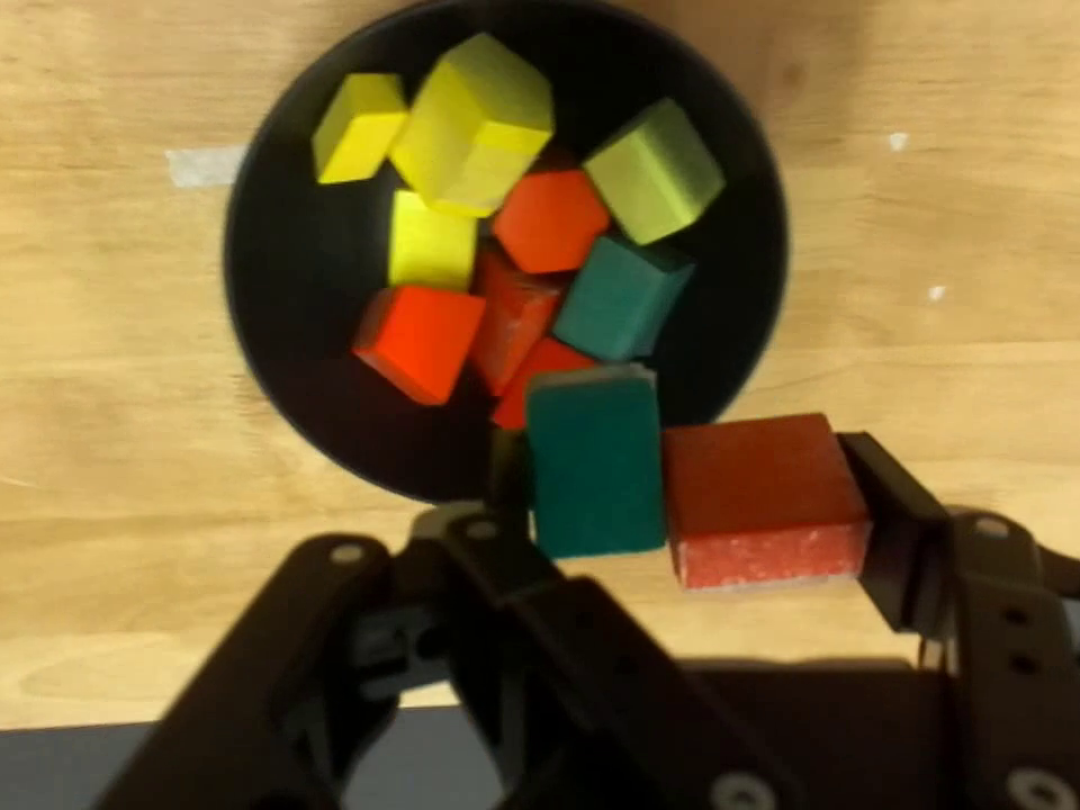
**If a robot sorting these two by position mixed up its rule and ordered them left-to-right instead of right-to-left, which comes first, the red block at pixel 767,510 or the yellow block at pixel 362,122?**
The yellow block.

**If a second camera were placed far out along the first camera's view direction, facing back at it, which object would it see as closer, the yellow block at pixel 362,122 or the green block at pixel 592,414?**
The yellow block.

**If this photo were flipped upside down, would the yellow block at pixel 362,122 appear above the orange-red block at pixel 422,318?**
No.

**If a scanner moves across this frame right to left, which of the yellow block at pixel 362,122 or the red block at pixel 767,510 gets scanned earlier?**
The red block.

